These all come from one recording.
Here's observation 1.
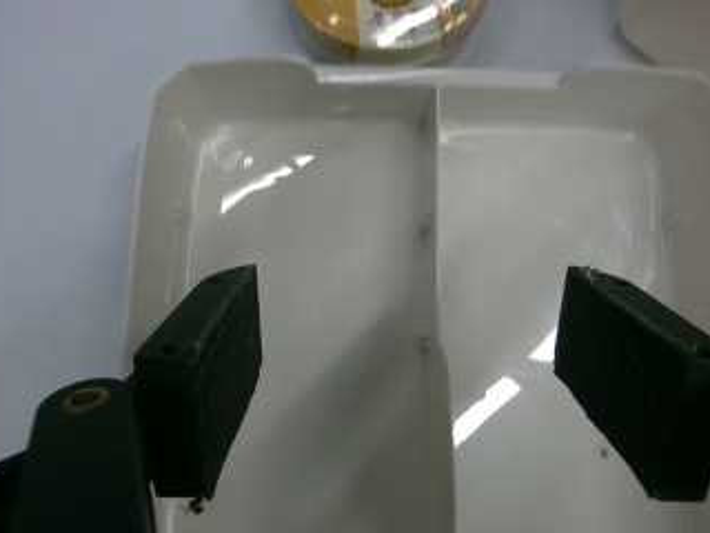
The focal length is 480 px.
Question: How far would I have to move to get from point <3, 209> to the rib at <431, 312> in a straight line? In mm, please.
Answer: 154

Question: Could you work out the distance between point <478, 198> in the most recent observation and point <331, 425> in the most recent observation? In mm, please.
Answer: 91

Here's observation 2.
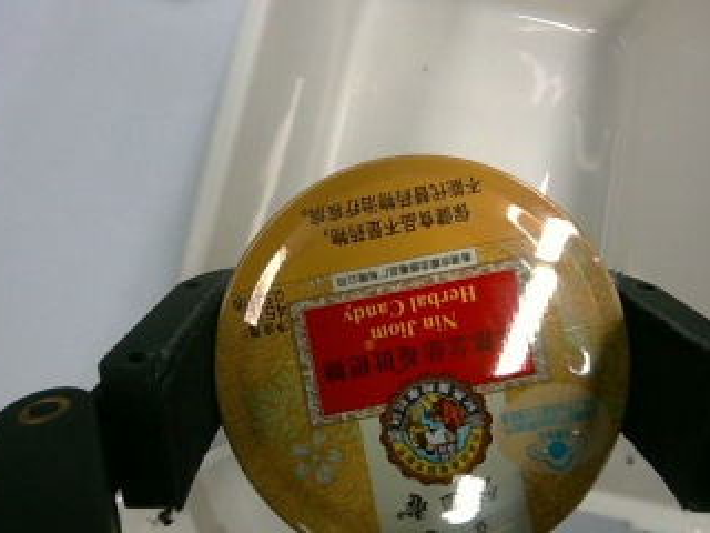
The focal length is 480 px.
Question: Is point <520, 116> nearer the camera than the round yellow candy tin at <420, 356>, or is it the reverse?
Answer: round yellow candy tin at <420, 356>

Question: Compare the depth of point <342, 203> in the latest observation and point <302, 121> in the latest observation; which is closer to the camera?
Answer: point <342, 203> in the latest observation

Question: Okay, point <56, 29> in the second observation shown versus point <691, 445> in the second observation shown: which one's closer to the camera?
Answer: point <691, 445> in the second observation shown

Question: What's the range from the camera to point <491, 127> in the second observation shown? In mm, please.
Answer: 263

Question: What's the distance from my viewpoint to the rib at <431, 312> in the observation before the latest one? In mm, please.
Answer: 163

